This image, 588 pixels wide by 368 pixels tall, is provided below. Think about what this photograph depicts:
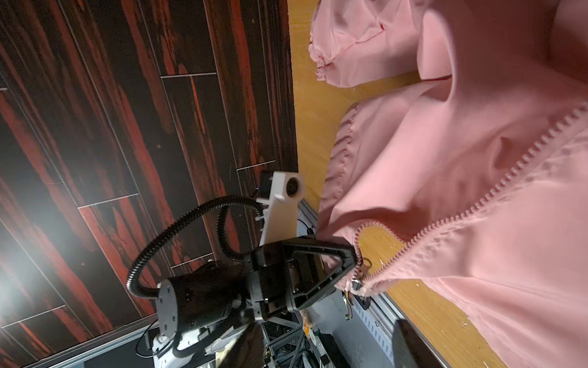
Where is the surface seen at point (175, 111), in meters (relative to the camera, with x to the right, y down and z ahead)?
(-0.259, -0.149, 0.600)

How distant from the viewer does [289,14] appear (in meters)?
0.528

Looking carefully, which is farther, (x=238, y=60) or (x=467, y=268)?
(x=238, y=60)

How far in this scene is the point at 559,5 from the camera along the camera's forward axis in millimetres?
146

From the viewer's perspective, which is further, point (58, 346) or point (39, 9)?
point (58, 346)

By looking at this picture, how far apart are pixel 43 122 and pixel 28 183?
12.1 cm

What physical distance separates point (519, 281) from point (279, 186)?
211 mm

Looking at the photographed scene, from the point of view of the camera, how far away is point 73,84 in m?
0.521

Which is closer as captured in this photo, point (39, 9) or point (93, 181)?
point (39, 9)

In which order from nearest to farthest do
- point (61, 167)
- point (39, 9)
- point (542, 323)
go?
1. point (542, 323)
2. point (39, 9)
3. point (61, 167)

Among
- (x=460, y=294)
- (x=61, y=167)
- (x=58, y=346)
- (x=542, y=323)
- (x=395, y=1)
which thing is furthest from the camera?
(x=58, y=346)

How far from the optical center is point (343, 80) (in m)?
0.377

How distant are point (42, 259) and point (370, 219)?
0.740m

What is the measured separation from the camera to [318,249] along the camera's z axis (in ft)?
0.790

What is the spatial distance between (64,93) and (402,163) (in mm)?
620

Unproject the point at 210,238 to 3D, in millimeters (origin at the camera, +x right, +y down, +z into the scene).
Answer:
(-235, 150, 752)

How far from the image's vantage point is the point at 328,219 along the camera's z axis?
25.4cm

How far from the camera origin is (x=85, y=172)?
1.903ft

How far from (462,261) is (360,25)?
272mm

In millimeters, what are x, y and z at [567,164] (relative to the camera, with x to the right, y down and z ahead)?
(123, -8, 98)

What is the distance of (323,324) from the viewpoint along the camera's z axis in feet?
2.599

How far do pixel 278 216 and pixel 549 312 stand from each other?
23.1 cm

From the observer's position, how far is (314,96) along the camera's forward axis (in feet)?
1.666
